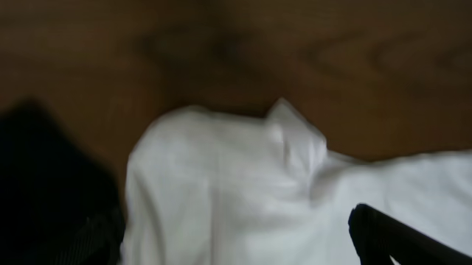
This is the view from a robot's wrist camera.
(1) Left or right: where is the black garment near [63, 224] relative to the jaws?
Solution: Left.
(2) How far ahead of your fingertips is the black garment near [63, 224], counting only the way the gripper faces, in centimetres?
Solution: Approx. 9 centimetres.
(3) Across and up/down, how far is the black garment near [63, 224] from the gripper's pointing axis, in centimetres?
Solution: 16 centimetres left / 10 centimetres down.
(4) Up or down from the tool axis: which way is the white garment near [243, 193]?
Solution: Down.
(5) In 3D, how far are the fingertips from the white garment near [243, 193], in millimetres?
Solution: Approx. 173 millimetres.
